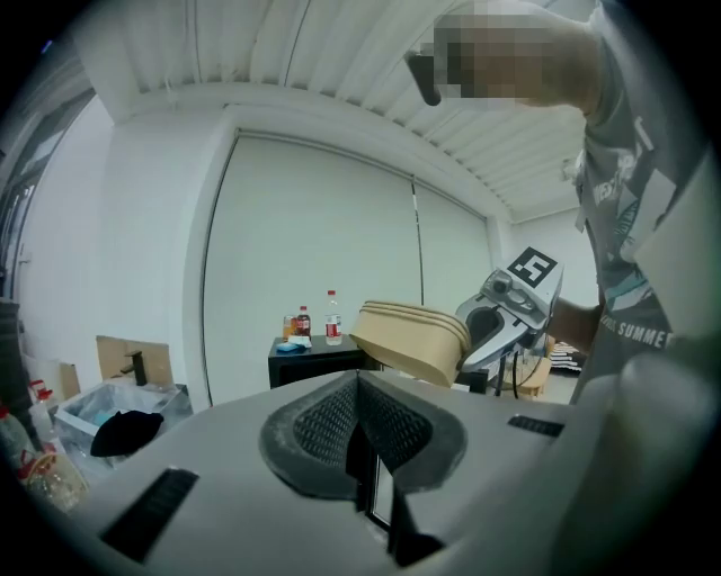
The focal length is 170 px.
the surface at (306, 191) vs the container @ (411, 334) farther - The surface at (306, 191).
3D distance between the surface at (282, 210) and the container @ (411, 334) - 124.2 centimetres.
the surface at (282, 210) camera range - 108.9 centimetres.
